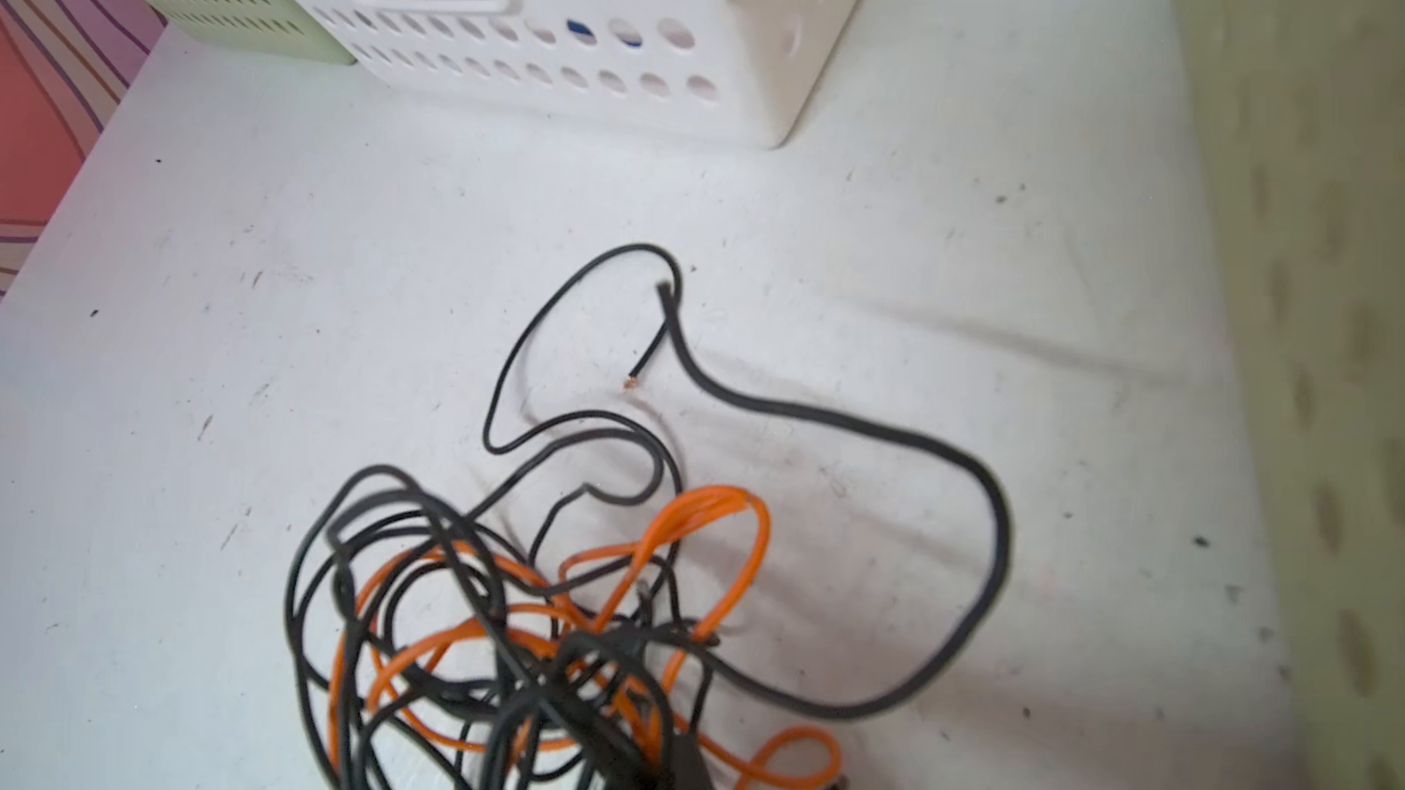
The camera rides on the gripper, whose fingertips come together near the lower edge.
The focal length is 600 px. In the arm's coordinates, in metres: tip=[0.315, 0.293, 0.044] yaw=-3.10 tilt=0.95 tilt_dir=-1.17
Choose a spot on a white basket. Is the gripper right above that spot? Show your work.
White basket: at (666, 11)
Going straight down, the gripper lands at: (709, 753)
Offset right in the image ≈ 0.017 m (as if seen from straight overhead; perspective puts the point's pixel left of the landing spot)
Offset up in the image ≈ 0.132 m
Image right, in the arm's axes = (cos(yaw), sin(yaw)) = (cos(-3.10), sin(-3.10)) = (-0.999, -0.042)
Image up, in the arm's axes = (-sin(yaw), cos(yaw)) = (0.042, -0.999)
Move = offset right × image right + offset up × image up = 0.017 × (-0.999, -0.042) + 0.132 × (0.042, -0.999) = (-0.011, -0.133) m
New position = tip + move = (0.315, 0.293) + (-0.011, -0.133) = (0.304, 0.160) m
Distance to move = √((-0.011)² + (-0.133)²) = 0.133 m
Lined up (within 0.02 m)? 0.133 ≥ 0.02, so no
